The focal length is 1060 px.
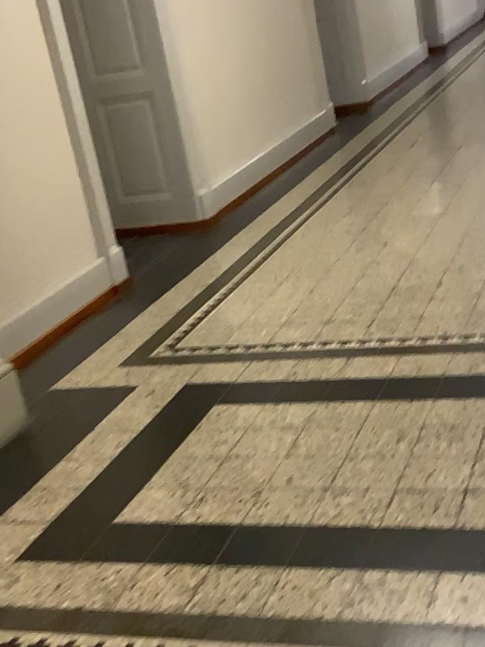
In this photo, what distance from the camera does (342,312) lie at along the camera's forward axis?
4.51m

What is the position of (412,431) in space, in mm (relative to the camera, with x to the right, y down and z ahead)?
(539, 343, 3346)

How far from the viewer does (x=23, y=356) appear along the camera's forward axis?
472 cm

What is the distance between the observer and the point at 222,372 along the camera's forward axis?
414cm

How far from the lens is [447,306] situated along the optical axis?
433cm

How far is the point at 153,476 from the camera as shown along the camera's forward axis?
337cm

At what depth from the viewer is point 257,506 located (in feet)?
10.1

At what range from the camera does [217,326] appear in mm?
4636

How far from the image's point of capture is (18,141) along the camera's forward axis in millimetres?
4798

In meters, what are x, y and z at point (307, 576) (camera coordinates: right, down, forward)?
(0.16, 0.63, 2.67)

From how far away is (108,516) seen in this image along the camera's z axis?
316 centimetres
